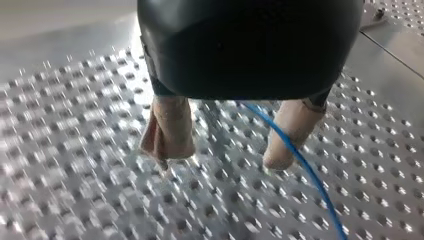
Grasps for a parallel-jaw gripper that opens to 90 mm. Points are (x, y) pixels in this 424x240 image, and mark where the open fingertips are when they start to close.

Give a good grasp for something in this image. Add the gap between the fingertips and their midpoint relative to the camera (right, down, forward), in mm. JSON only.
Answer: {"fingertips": [[281, 152], [348, 214]], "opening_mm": 60, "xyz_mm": [69, 37, 214]}

